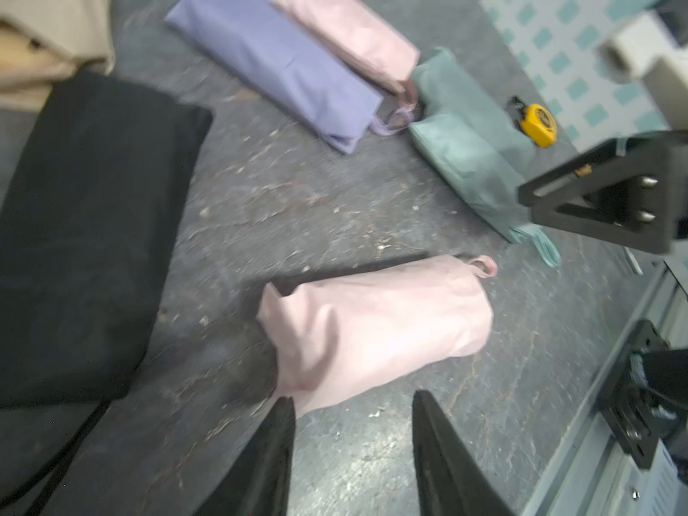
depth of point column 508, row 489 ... 8.5 inches
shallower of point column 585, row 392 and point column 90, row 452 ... Point column 90, row 452
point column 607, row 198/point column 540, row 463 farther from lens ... Point column 540, row 463
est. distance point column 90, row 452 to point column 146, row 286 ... 2.8 inches
